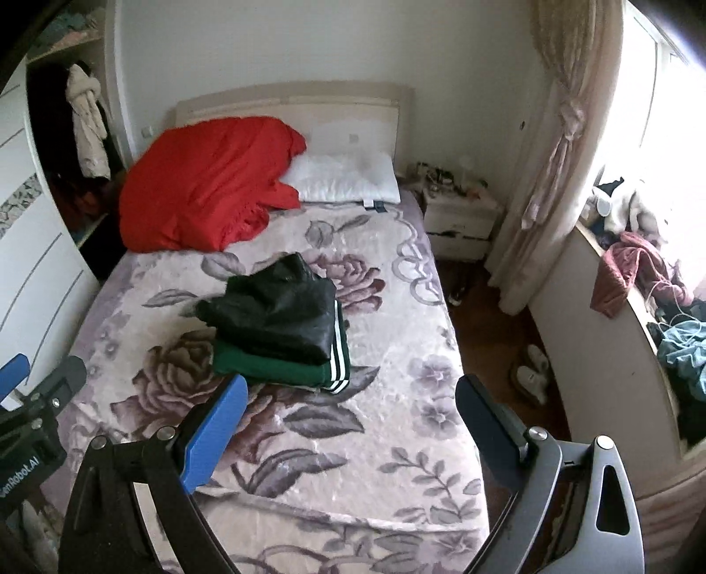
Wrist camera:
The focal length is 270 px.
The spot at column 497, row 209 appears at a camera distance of 51.7 inches.
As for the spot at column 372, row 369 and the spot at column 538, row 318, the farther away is the spot at column 538, row 318.
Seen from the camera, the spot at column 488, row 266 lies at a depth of 61.6 inches.
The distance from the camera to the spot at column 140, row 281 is 33.1 inches.
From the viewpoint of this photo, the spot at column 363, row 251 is 39.7 inches away.
